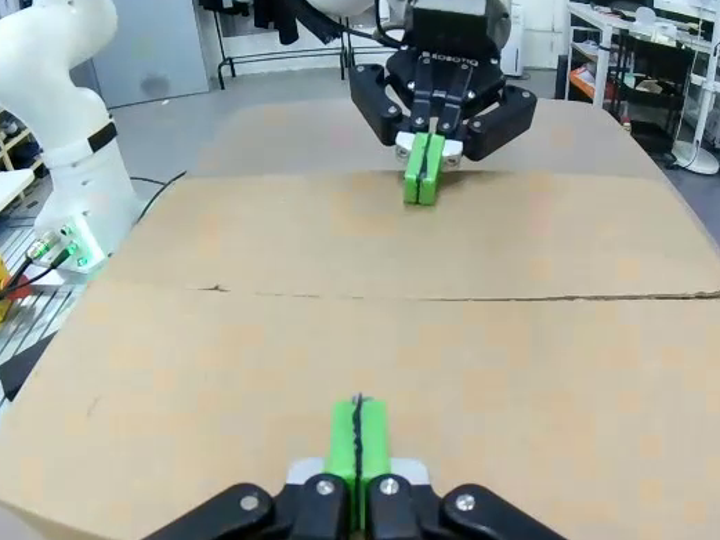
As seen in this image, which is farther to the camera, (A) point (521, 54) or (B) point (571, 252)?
(A) point (521, 54)

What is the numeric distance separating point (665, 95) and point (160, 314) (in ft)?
9.06

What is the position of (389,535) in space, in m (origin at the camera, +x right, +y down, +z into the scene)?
(0.006, 0.052, 0.088)

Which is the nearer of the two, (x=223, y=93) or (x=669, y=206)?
(x=669, y=206)

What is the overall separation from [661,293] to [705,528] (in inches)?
4.69

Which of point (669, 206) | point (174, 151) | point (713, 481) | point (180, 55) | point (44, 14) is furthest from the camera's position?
point (180, 55)

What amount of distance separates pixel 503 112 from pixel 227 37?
13.151 ft

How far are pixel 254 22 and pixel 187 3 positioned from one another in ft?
1.81

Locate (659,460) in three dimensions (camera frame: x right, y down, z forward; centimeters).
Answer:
(10.8, 6.6, 14.4)

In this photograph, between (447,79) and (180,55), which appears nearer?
(447,79)

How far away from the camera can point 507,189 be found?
0.29m

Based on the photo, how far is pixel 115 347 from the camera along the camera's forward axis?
0.664 feet

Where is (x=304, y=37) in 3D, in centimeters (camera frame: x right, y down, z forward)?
(-41.9, -186.0, 363.2)

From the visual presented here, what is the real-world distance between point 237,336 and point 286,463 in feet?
0.23

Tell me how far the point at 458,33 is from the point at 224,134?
453mm

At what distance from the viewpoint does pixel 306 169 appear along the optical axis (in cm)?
55.1

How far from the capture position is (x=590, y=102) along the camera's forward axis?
2.75 m

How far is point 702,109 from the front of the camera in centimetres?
216.3

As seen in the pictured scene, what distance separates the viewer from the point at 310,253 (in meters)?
0.25

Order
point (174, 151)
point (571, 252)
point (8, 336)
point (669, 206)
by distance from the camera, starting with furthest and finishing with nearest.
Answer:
point (174, 151), point (8, 336), point (669, 206), point (571, 252)

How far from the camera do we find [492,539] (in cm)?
8.7

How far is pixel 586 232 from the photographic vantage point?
0.25 meters

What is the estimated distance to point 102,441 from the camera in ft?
0.53
